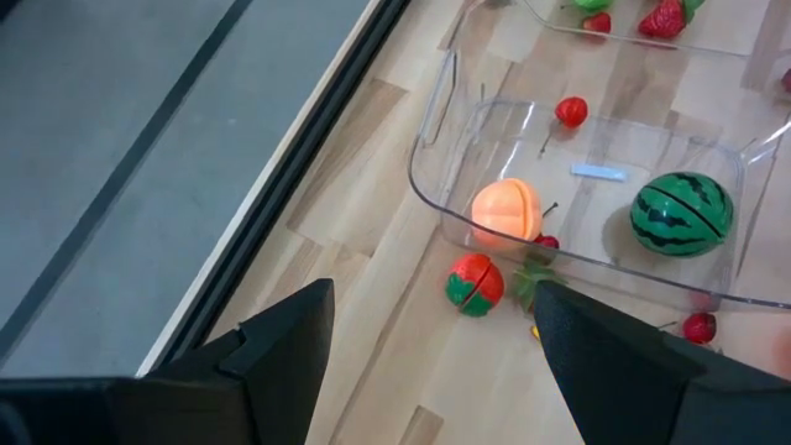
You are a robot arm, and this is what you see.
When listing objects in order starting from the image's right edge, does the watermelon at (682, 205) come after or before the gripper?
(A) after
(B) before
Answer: (B)
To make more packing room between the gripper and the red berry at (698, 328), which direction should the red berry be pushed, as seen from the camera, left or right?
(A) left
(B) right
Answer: (B)
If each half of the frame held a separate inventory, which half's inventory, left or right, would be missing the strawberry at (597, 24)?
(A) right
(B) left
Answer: (B)
